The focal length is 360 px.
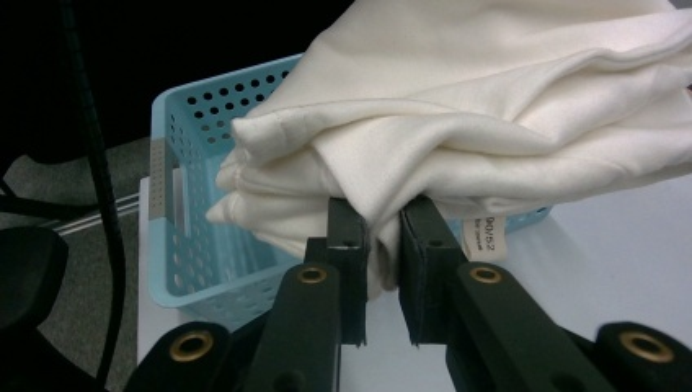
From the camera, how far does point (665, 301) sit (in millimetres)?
239

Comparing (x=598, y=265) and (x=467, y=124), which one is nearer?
(x=467, y=124)

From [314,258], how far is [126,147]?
5.273ft

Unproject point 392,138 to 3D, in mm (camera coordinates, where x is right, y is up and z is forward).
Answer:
(12, 15, 93)

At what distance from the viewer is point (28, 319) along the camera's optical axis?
0.234 m

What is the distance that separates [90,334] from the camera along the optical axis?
939 mm

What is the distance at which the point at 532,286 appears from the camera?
0.839 ft

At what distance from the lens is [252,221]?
0.123m

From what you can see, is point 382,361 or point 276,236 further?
point 382,361

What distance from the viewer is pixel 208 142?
1.166 feet

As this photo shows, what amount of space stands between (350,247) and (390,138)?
3.3 cm

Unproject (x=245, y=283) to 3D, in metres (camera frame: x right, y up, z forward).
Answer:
(-0.055, -0.049, 0.196)

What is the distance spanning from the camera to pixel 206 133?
0.347 meters

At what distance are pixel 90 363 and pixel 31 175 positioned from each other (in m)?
0.850

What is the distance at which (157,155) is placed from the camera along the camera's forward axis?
10.25 inches

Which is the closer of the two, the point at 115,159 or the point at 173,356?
the point at 173,356

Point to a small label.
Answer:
(488, 237)

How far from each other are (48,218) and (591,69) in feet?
4.802
